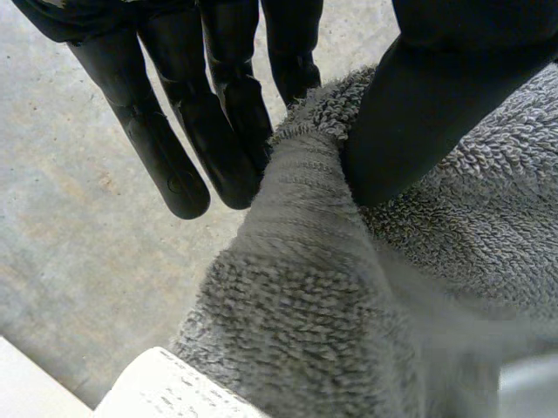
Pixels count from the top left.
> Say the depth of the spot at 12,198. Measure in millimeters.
617 millimeters
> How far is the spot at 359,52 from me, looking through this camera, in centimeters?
80.7 centimeters
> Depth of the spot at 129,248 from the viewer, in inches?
26.9 inches
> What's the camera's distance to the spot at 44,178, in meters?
0.630 meters
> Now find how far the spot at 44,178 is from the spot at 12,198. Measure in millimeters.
64 millimeters
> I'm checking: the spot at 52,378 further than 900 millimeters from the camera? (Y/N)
N
